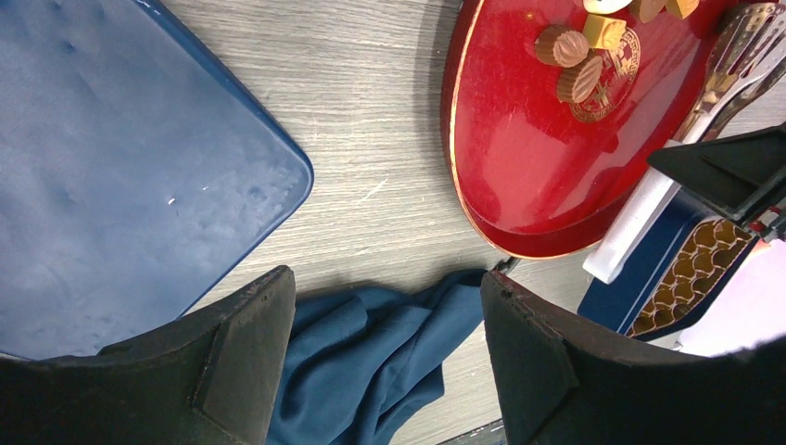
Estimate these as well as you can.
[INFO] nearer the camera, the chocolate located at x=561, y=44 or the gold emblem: The chocolate.
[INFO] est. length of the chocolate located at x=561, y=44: 35 mm.
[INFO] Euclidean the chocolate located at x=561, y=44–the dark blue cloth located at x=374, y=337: 234 mm.
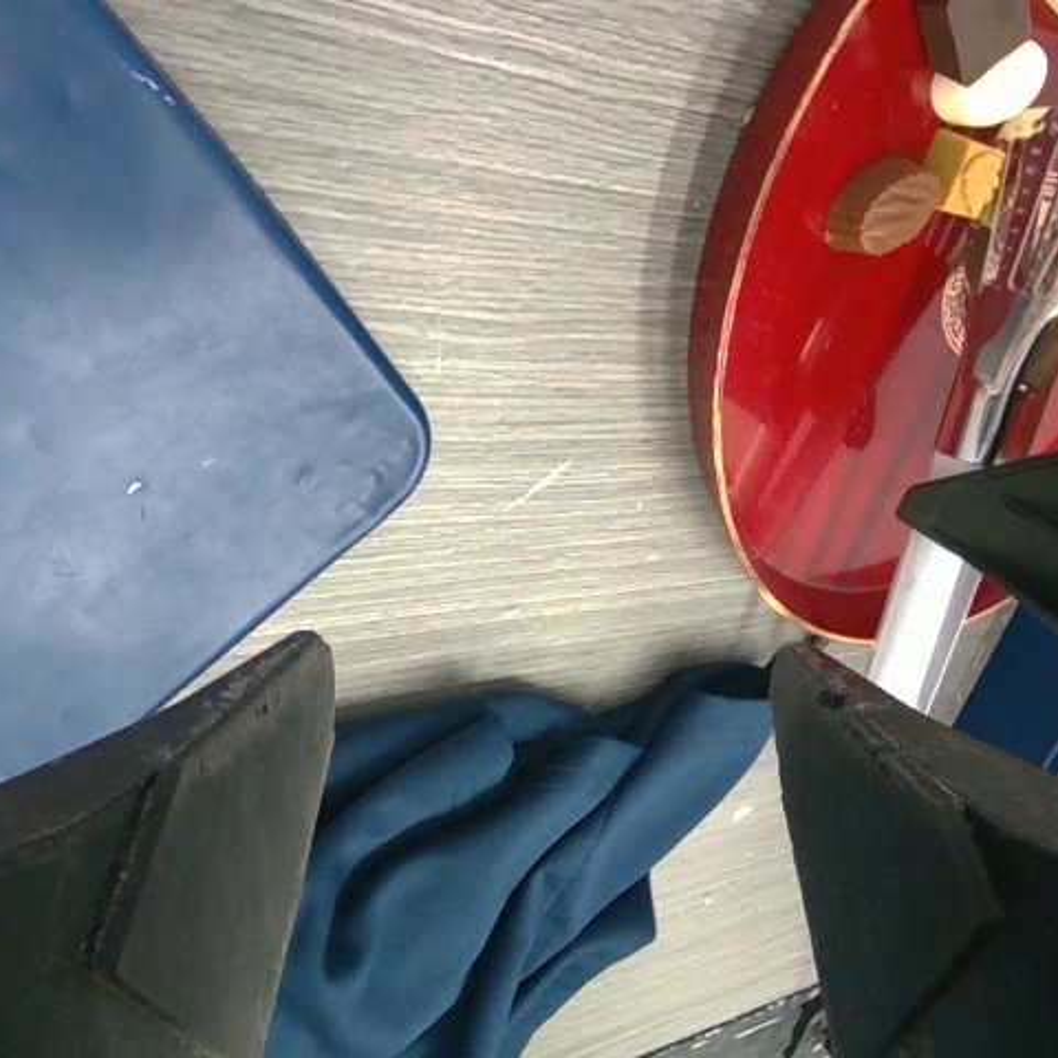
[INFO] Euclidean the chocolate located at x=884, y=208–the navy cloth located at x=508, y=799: 223 mm.
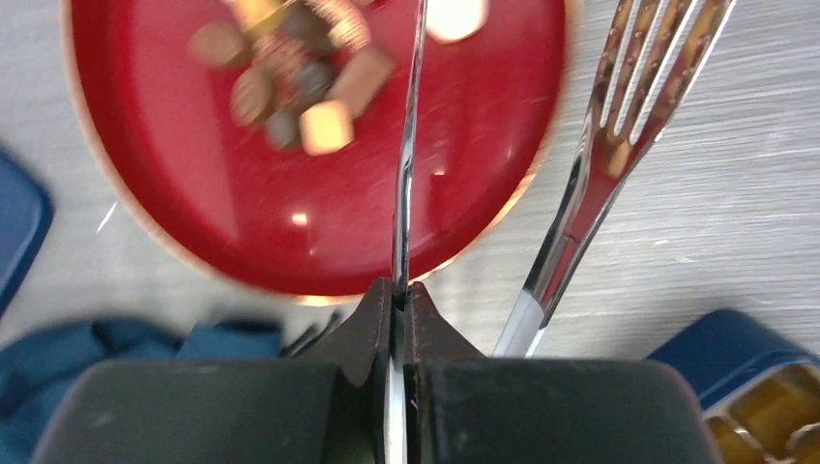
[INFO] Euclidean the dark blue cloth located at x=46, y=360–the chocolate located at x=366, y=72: 310 mm.
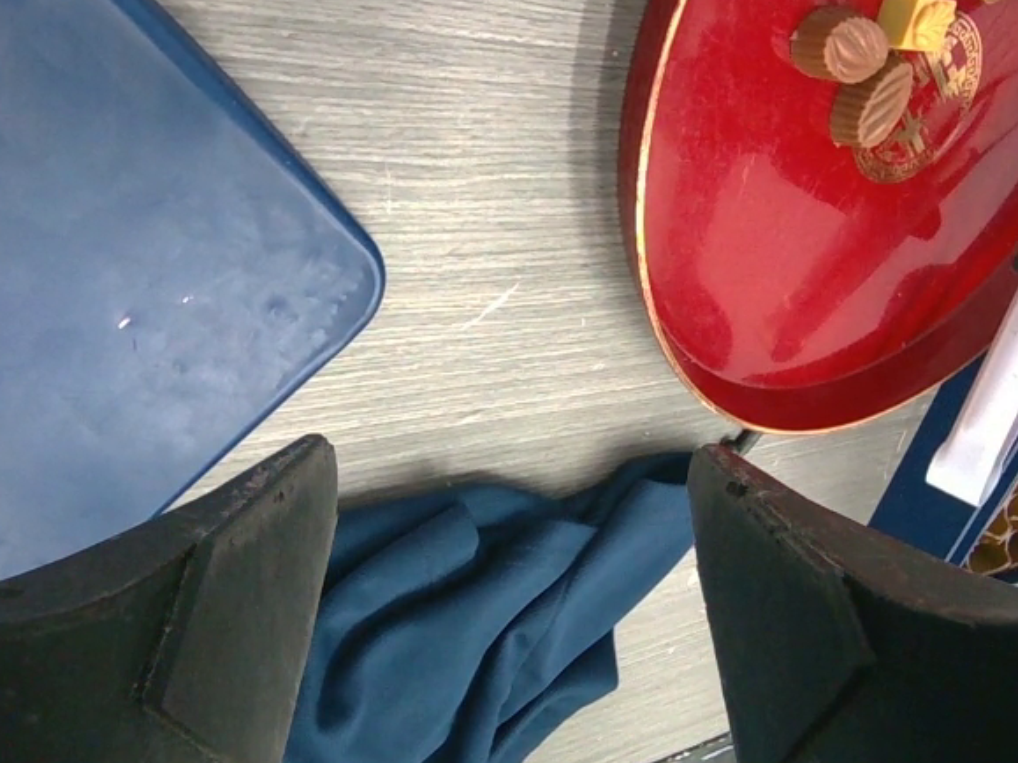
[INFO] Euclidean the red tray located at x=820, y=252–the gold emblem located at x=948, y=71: 87 mm.
